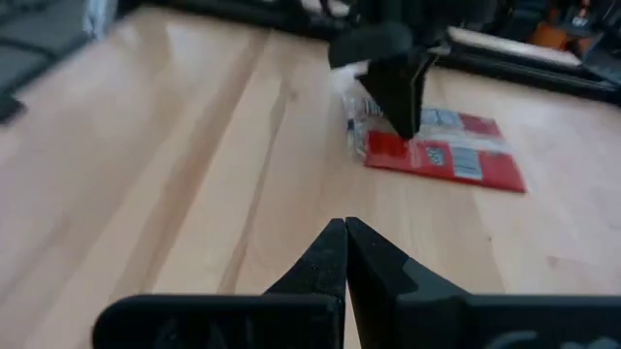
distance from camera to point [570, 30] (mm): 2248
depth excess of point [410, 241] over point [126, 263] (mm): 44
which farther point [22, 246] or point [315, 85]: point [315, 85]
depth at point [557, 38] (mm): 2288
point [22, 246] to point [126, 263] straight line (mm): 63
